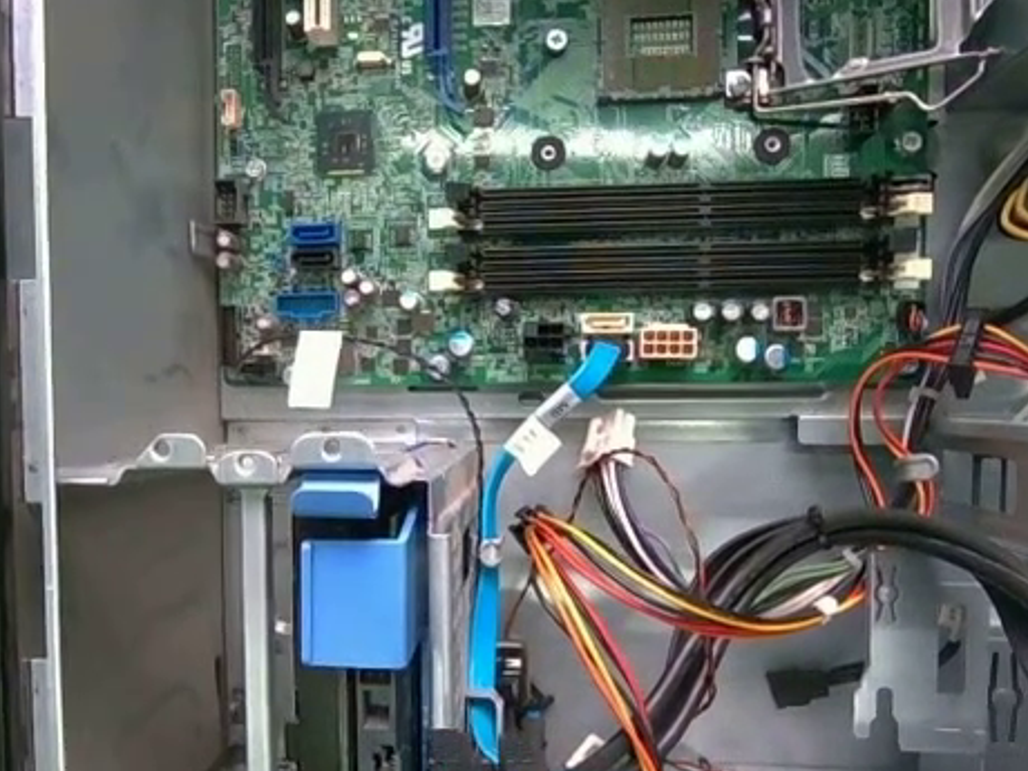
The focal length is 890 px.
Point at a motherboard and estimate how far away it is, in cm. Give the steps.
Location: (506, 153)
Edges: (217, 136), (930, 136)
Size in pixels = 930 - 217 = 713 px
Real size ≈ 24.8 cm
Distance = focal length · real size / size in pixels = 890 · 24.8 / 713 = 31.0 cm
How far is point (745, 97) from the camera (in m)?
0.299
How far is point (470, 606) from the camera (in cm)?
25.0
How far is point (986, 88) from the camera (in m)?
0.280
